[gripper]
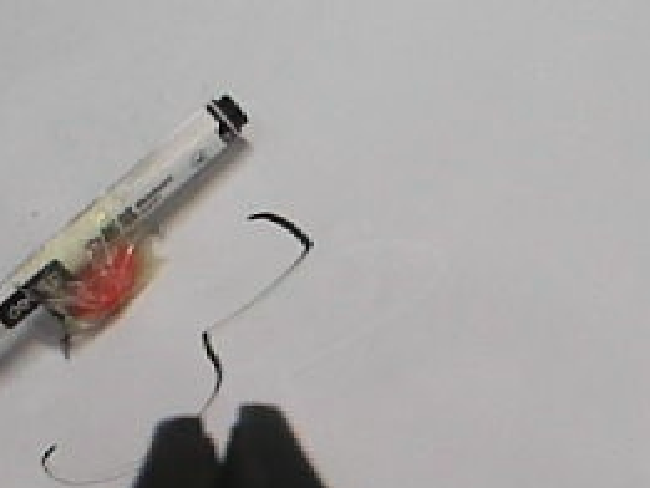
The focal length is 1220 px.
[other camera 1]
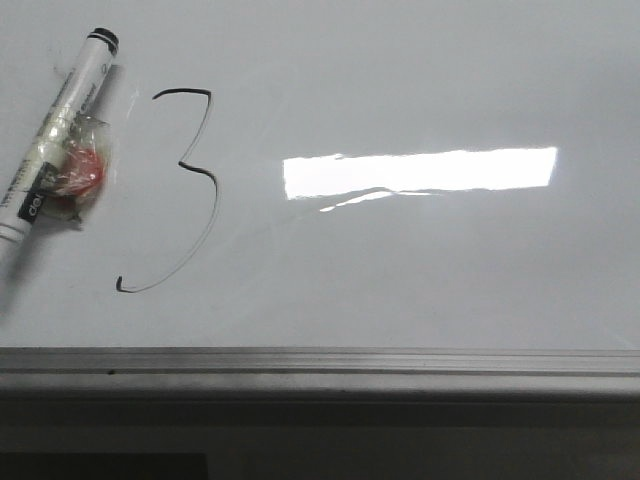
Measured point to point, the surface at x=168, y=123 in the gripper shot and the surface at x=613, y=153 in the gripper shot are 17.4 centimetres apart.
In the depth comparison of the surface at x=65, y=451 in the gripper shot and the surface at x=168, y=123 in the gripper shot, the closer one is the surface at x=65, y=451 in the gripper shot.
